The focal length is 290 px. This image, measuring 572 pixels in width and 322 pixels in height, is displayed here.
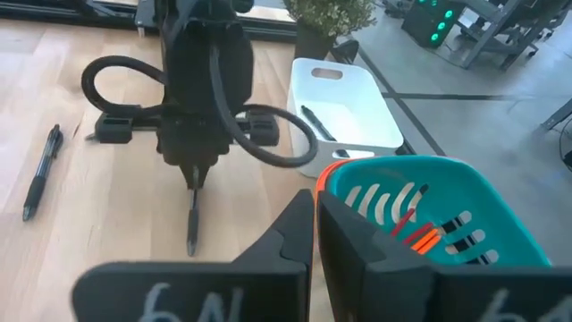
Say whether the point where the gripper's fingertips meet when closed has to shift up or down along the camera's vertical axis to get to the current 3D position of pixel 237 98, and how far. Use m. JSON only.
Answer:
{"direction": "up", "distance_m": 0.063}

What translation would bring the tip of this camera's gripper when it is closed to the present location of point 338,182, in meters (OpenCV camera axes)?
(0.044, 0.004, 0.191)

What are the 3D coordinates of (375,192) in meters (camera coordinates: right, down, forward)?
(0.112, 0.041, 0.362)

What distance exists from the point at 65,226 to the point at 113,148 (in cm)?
11.3

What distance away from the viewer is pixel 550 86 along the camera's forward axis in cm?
298.0

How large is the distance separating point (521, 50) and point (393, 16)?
52.04 inches

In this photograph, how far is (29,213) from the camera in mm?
294

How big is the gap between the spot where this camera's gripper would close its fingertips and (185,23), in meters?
0.143

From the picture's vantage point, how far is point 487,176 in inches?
70.02

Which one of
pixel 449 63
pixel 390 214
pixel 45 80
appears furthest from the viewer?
pixel 449 63

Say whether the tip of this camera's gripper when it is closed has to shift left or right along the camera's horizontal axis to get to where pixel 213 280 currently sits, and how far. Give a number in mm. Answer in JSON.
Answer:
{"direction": "left", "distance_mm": 19}

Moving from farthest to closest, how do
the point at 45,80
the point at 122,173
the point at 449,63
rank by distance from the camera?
1. the point at 449,63
2. the point at 45,80
3. the point at 122,173

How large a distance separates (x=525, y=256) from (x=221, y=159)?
1.208 feet

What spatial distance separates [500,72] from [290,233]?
3.713 m

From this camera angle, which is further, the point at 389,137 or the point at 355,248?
the point at 389,137

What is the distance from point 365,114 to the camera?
1.591 feet

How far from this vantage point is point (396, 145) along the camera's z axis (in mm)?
378

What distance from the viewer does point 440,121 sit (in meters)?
2.070

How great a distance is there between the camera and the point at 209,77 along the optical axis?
7.74 inches

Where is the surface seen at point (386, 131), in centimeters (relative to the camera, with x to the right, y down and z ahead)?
(14.7, -4.2, 42.3)

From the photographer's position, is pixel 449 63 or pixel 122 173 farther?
pixel 449 63

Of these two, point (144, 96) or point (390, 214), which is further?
point (144, 96)

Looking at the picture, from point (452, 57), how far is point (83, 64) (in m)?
3.263

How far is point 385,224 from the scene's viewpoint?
1.267 ft

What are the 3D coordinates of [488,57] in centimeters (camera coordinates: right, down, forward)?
(217.6, -109.8, 308.3)

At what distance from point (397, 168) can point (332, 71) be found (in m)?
0.230

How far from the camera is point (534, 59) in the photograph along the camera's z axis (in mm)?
3417
